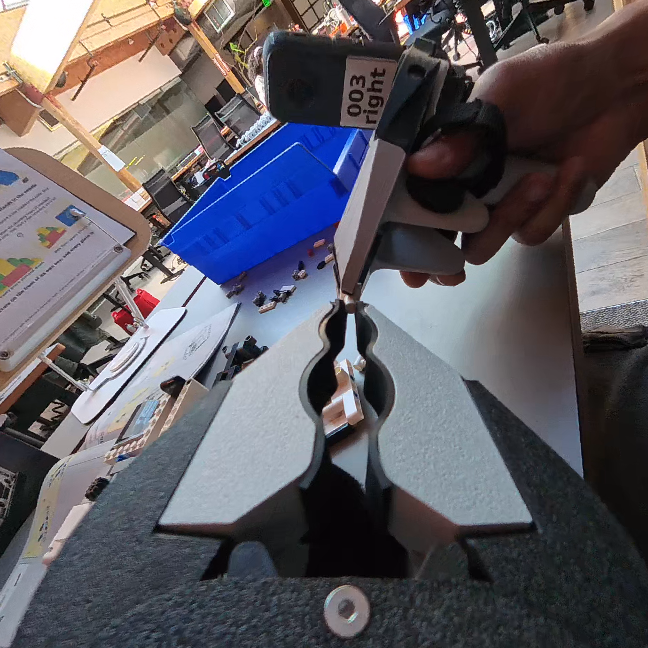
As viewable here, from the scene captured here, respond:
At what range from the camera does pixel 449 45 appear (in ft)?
12.300

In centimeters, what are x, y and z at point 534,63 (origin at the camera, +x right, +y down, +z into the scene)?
(10.3, -12.4, 18.3)

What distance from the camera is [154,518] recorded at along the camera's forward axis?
0.065 meters

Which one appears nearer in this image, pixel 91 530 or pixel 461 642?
pixel 461 642

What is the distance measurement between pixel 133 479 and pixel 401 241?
0.158 metres

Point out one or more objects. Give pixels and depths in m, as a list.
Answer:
- instruction sheet [0, 239]: 0.548 m
- blue bin [264, 210]: 0.502 m

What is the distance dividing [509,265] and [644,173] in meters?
0.763

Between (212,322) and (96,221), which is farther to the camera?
(96,221)

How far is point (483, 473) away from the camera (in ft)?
0.226

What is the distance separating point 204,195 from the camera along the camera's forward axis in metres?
0.679

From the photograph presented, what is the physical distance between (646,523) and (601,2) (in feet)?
11.662

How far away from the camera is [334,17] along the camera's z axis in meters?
4.539

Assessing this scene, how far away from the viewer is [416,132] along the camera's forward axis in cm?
16.3

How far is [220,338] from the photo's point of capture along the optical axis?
463 millimetres

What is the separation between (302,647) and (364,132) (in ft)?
1.937

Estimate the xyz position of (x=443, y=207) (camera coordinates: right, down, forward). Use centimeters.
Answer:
(5.2, -4.9, 16.0)

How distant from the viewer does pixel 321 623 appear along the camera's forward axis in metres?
0.046

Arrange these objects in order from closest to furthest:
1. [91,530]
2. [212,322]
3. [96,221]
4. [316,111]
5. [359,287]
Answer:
[91,530]
[359,287]
[316,111]
[212,322]
[96,221]
